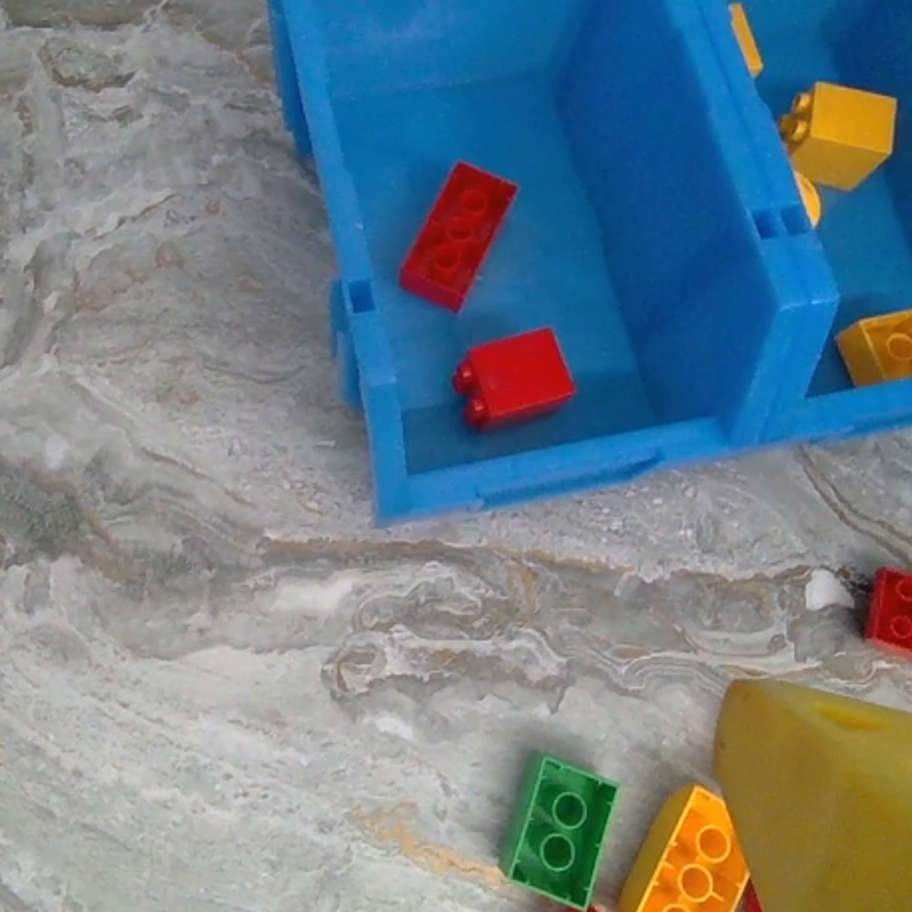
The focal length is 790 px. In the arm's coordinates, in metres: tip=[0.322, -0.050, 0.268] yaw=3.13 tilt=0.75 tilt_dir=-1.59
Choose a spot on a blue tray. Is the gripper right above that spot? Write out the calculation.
Blue tray: pixel (581, 74)
Going straight down, the gripper lands at: (347, 691)
Error right in the picture ≈ 0.112 m
Error up in the picture ≈ 0.278 m
Picture right, in the arm's axes = (cos(yaw), sin(yaw)) = (cos(3.13), sin(3.13)) = (-1.000, 0.012)
Picture up, in the arm's axes = (-sin(yaw), cos(yaw)) = (-0.012, -1.000)
Move = error right × picture right + error up × picture up = 0.112 × (-1.000, 0.012) + 0.278 × (-0.012, -1.000) = (-0.115, -0.277) m
New position = tip + move = (0.322, -0.050) + (-0.115, -0.277) = (0.207, -0.327) m
Distance to move = √((-0.115)² + (-0.277)²) = 0.300 m
Lined up (within 0.02 m)? 0.300 ≥ 0.02, so no
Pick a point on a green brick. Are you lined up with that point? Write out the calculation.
Green brick: pixel (555, 841)
Going straight down, the gripper lands at: (347, 691)
Error right in the picture ≈ 0.083 m
Error up in the picture ≈ -0.056 m
Picture right, in the arm's axes = (cos(yaw), sin(yaw)) = (cos(3.13), sin(3.13)) = (-1.000, 0.012)
Picture up, in the arm's axes = (-sin(yaw), cos(yaw)) = (-0.012, -1.000)
Move = error right × picture right + error up × picture up = 0.083 × (-1.000, 0.012) + (-0.056) × (-0.012, -1.000) = (-0.082, 0.057) m
New position = tip + move = (0.322, -0.050) + (-0.082, 0.057) = (0.240, 0.007) m
Distance to move = √((-0.082)² + 0.057²) = 0.100 m
Lined up (within 0.02 m)? 0.100 ≥ 0.02, so no
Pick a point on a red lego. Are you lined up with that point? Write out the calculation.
Red lego: pixel (471, 208)
Going straight down, the gripper lands at: (347, 691)
Error right in the picture ≈ 0.060 m
Error up in the picture ≈ 0.221 m
Picture right, in the arm's axes = (cos(yaw), sin(yaw)) = (cos(3.13), sin(3.13)) = (-1.000, 0.012)
Picture up, in the arm's axes = (-sin(yaw), cos(yaw)) = (-0.012, -1.000)
Move = error right × picture right + error up × picture up = 0.060 × (-1.000, 0.012) + 0.221 × (-0.012, -1.000) = (-0.063, -0.220) m
New position = tip + move = (0.322, -0.050) + (-0.063, -0.220) = (0.259, -0.270) m
Distance to move = √((-0.063)² + (-0.220)²) = 0.229 m
Lined up (within 0.02 m)? 0.229 ≥ 0.02, so no
